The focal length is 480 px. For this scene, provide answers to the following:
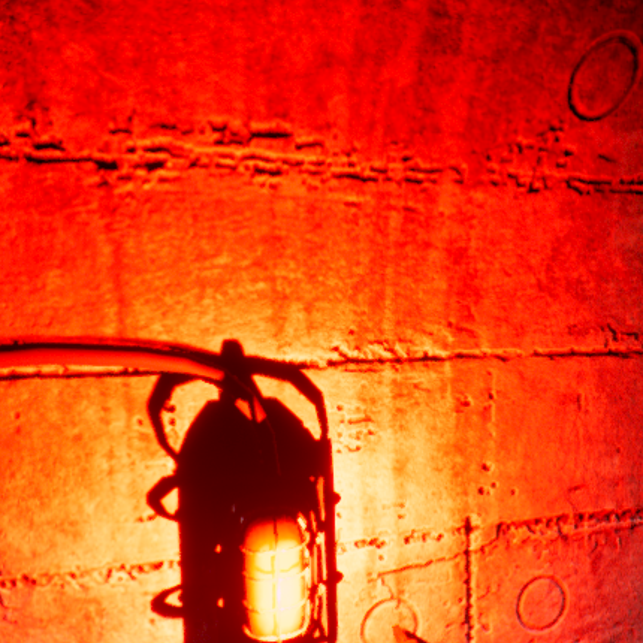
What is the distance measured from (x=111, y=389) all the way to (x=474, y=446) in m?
0.66

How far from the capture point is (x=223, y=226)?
30.4 inches

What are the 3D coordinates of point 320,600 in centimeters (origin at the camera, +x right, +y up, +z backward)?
(0, -48, -77)

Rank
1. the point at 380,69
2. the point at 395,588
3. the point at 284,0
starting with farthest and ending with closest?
the point at 395,588
the point at 380,69
the point at 284,0

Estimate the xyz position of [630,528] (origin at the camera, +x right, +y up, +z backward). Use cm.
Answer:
(66, -45, -97)

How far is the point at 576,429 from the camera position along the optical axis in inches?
37.2

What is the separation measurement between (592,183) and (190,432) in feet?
2.72

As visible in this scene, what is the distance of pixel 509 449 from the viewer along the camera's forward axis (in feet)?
3.00

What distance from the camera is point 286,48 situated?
70 cm

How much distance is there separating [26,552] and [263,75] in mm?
816

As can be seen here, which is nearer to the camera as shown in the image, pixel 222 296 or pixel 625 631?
pixel 222 296

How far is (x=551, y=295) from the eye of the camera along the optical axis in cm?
91

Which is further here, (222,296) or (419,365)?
(419,365)

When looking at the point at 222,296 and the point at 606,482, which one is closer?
the point at 222,296

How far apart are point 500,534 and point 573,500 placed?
0.58ft

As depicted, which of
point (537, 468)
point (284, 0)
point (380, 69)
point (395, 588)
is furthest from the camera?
point (537, 468)

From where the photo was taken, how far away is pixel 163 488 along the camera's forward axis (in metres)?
0.79

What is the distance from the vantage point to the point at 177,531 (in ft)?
2.59

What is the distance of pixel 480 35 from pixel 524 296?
1.40ft

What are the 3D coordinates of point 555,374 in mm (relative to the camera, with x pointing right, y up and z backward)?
(466, -109, -933)

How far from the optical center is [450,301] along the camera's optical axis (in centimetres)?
87

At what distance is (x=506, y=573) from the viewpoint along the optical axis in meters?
0.90
